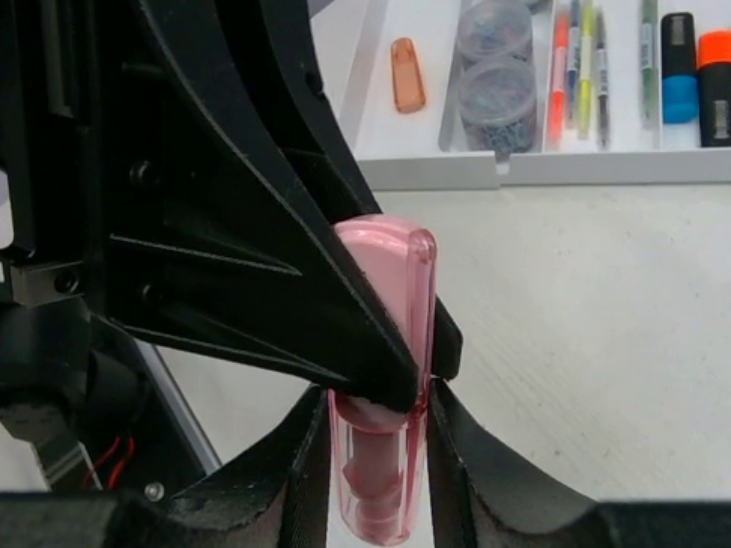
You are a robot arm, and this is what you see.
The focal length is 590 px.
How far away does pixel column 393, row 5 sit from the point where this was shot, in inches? 24 in
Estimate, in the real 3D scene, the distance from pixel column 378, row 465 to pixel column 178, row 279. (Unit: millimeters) 67 mm
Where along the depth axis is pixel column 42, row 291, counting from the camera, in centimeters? 14 cm
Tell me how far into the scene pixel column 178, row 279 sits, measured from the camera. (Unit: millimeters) 145 mm
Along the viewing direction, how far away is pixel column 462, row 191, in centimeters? 48 cm
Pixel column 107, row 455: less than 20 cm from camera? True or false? false
